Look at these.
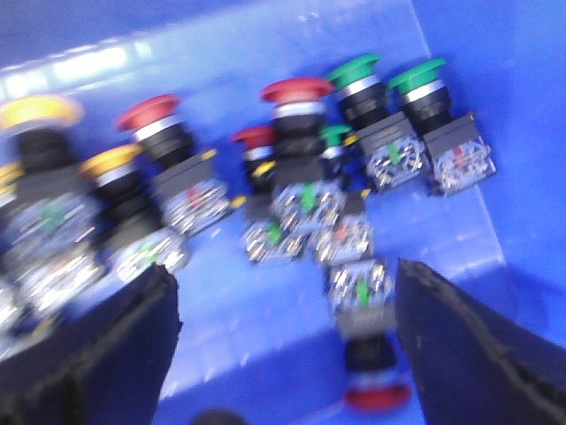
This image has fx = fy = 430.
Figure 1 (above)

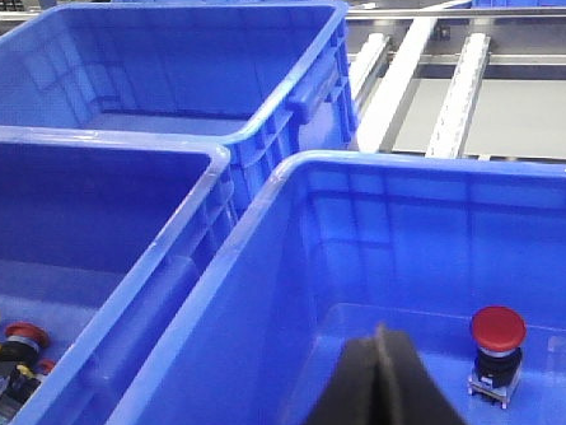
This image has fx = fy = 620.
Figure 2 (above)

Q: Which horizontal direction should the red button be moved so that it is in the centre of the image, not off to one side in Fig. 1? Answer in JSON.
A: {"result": "right"}
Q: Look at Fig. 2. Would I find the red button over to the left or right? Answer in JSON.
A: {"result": "right"}
